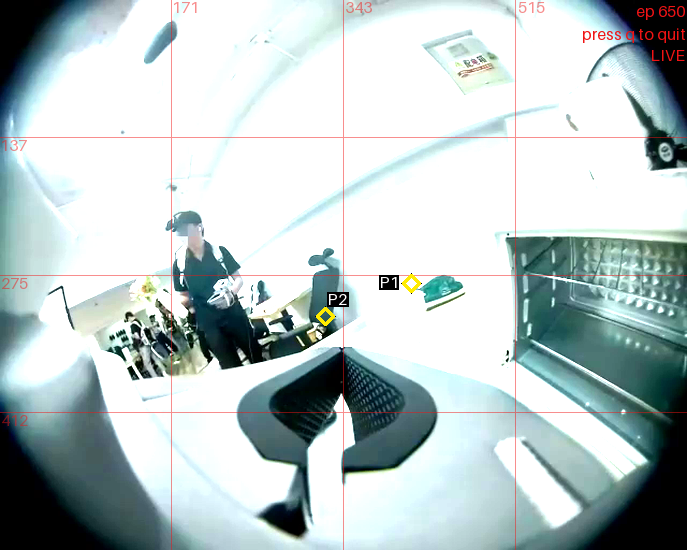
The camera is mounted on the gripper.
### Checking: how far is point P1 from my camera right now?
1.25 metres

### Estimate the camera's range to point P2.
1.31 metres

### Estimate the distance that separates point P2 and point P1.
0.75 metres

